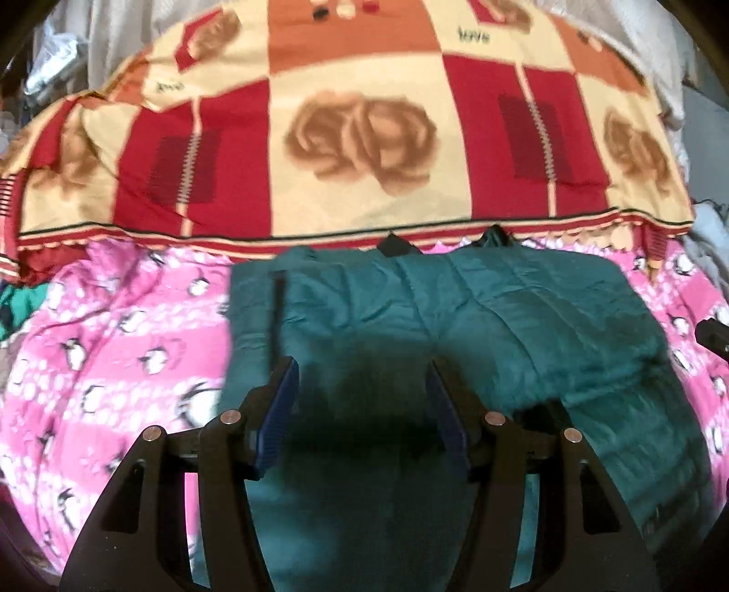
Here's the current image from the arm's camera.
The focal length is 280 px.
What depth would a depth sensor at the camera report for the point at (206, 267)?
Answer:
around 37.3 centimeters
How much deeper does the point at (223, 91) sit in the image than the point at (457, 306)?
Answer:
around 12.7 centimeters
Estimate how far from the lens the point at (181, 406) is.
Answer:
around 18.7 centimeters
